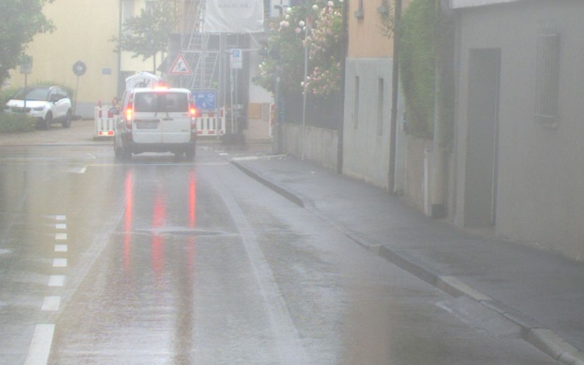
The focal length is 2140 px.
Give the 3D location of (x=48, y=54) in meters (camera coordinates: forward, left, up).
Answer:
(78.42, 8.92, 4.64)

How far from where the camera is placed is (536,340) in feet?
45.0

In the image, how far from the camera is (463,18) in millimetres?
26027

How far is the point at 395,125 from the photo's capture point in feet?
113

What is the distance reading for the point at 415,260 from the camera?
20.0 m

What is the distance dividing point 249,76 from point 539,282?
5975cm

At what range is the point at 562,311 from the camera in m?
14.5

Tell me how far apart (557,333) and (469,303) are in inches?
92.8

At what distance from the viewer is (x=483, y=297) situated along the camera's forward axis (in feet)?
52.5

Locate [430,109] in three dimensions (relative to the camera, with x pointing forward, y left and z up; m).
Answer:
(29.26, -1.89, 0.98)

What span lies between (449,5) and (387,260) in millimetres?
7358

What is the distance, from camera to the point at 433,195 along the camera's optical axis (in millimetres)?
29500

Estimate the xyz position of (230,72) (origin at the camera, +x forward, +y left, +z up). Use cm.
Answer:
(7096, 206, 362)

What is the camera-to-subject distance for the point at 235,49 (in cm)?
7162

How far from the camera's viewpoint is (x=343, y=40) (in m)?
42.6
